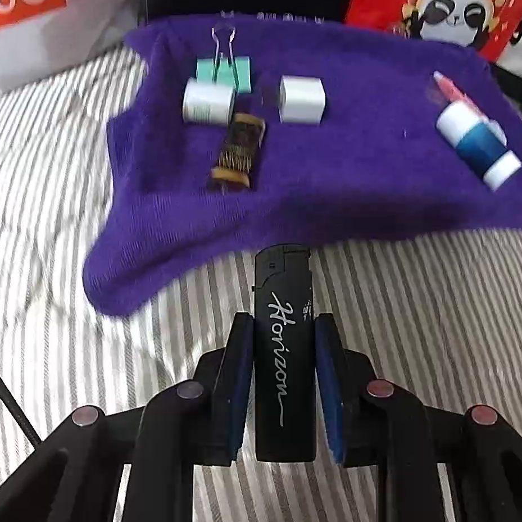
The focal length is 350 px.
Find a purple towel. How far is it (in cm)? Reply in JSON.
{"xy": [377, 171], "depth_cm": 23.1}
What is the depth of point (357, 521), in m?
0.12
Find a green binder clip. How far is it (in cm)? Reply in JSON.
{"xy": [208, 72], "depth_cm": 23.6}
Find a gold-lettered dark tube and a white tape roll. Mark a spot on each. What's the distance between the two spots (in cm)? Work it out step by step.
Gold-lettered dark tube: pixel (230, 173), depth ≈ 19.2 cm
White tape roll: pixel (205, 103), depth ≈ 20.9 cm
Difference across the image ≈ 5.5 cm
Depth difference = 20.9 - 19.2 = 1.7 cm
Distance = sqrt(difference across the image^2 + depth difference^2) = sqrt(5.5^2 + 1.7^2) = 5.8 cm
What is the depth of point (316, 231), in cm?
18.4
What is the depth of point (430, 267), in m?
0.20
